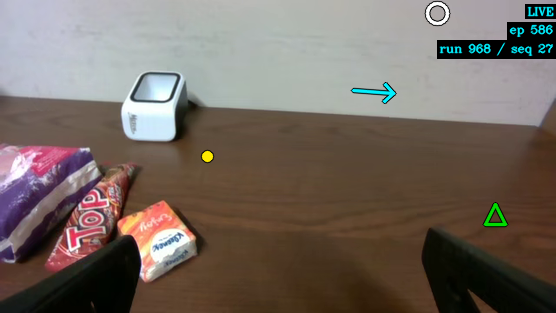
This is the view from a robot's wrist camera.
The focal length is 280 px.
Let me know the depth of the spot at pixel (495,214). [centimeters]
36 centimetres

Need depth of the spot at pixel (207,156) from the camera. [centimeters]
44 centimetres

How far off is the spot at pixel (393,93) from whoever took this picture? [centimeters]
59 centimetres

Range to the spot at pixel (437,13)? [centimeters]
51 centimetres

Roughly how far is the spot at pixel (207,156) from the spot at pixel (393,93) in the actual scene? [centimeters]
40 centimetres

